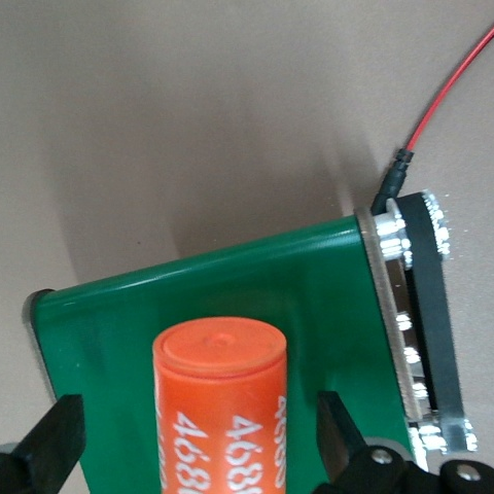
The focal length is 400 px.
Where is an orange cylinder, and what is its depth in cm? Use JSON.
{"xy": [218, 365], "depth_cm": 12.8}
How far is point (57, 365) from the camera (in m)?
0.184
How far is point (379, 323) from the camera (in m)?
0.147
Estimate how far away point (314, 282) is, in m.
0.152
